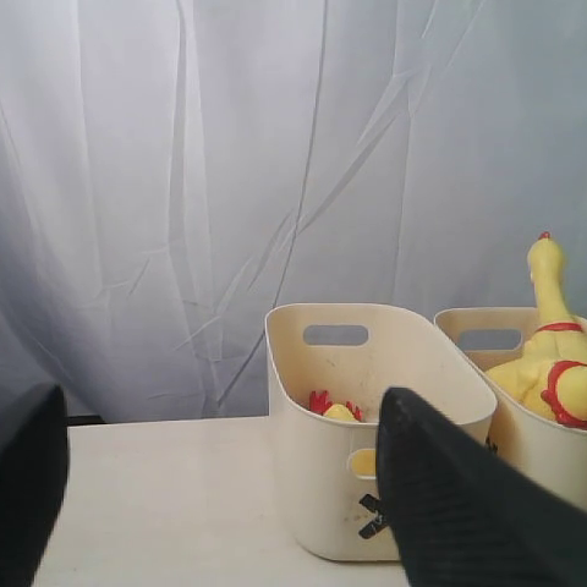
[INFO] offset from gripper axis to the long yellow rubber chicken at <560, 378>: right by 0.257 m, down by 0.170 m
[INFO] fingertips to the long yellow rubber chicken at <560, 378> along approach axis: 0.301 m
